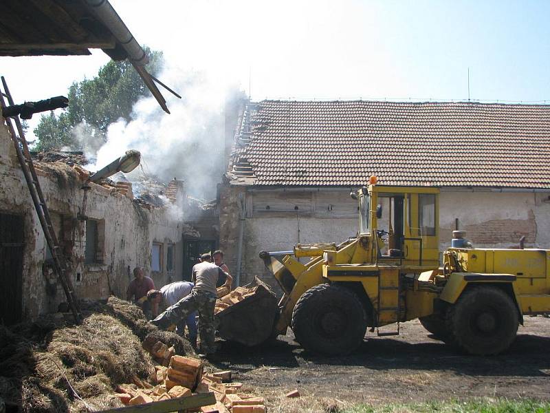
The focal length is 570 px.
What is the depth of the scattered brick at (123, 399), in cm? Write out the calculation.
Opposite edges: (115, 396), (131, 396)
Physical size ~ 15.5 cm
Size in pixels = 131 - 115 = 16 px
Distance = focal length * physical size / size in pixels = 570 * 15.5 / 16 = 552.2 cm
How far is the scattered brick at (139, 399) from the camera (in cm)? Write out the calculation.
Opposite edges: (128, 403), (153, 399)
Physical size ~ 24.0 cm
Size in pixels = sqrt((153 - 128)**2 + (403 - 399)**2) = 25 px
Distance = focal length * physical size / size in pixels = 570 * 24.0 / 25 = 547.2 cm
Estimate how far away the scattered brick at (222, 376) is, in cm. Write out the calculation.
Opposite edges: (212, 376), (231, 375)
Physical size ~ 23.7 cm
Size in pixels = sqrt((231 - 212)**2 + (376 - 375)**2) = 19 px
Distance = focal length * physical size / size in pixels = 570 * 23.7 / 19 = 711.0 cm
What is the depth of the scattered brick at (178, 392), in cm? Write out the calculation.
Opposite edges: (167, 393), (190, 389)
Physical size ~ 23.4 cm
Size in pixels = sqrt((190 - 167)**2 + (393 - 389)**2) = 23 px
Distance = focal length * physical size / size in pixels = 570 * 23.4 / 23 = 579.9 cm
